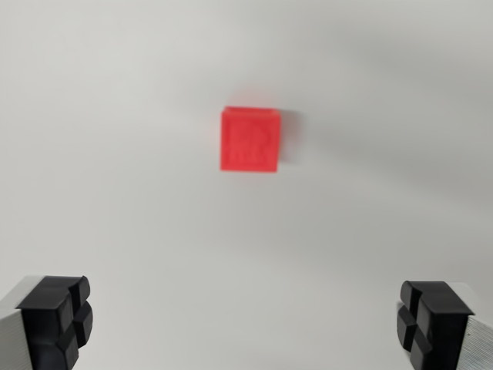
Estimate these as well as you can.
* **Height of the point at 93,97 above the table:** 0 mm
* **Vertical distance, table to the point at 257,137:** 49 mm
